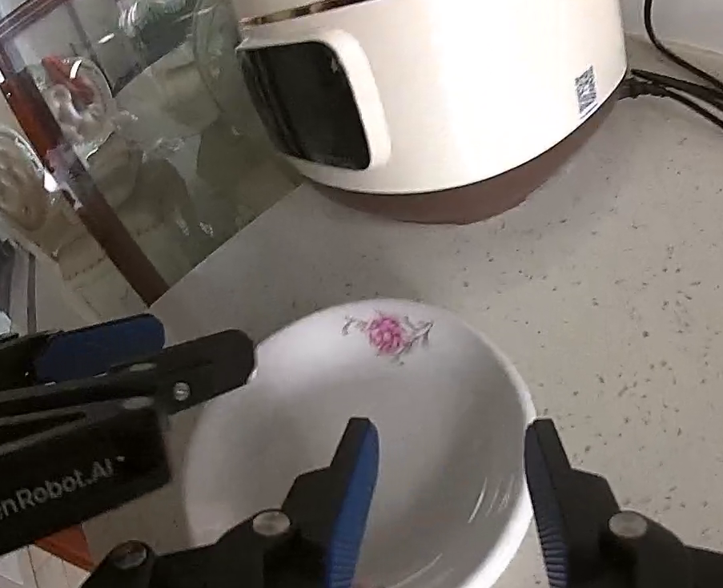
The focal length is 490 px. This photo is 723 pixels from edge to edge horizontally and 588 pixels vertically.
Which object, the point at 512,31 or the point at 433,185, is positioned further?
the point at 433,185

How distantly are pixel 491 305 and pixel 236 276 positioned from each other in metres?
0.203

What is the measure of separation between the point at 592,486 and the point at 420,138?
20.7 centimetres

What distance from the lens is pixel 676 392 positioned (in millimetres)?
199

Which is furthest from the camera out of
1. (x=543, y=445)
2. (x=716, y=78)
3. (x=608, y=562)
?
(x=716, y=78)

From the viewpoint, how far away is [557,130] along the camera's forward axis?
263 millimetres

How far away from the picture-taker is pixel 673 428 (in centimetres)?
18.7

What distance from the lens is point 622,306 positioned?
24.5 cm

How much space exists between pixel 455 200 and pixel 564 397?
0.134m

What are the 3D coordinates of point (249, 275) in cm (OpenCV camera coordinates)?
(-8.7, -1.5, 37.5)

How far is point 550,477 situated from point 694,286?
0.208m

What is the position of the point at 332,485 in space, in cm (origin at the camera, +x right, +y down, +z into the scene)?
(-0.7, 4.1, 10.1)

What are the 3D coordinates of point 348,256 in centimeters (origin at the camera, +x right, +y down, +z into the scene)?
(-0.9, -2.6, 35.1)

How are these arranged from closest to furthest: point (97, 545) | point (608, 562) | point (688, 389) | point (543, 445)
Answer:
point (608, 562) < point (543, 445) < point (688, 389) < point (97, 545)

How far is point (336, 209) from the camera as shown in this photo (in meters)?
0.400

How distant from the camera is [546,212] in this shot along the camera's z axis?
1.034 ft

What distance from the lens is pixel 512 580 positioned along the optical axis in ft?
0.564

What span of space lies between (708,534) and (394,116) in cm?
24.9

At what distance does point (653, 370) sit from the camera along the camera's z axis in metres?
0.212

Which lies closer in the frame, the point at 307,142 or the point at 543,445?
the point at 543,445

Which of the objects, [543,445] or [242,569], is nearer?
[242,569]

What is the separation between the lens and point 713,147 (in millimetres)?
307

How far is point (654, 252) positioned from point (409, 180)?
6.12 inches
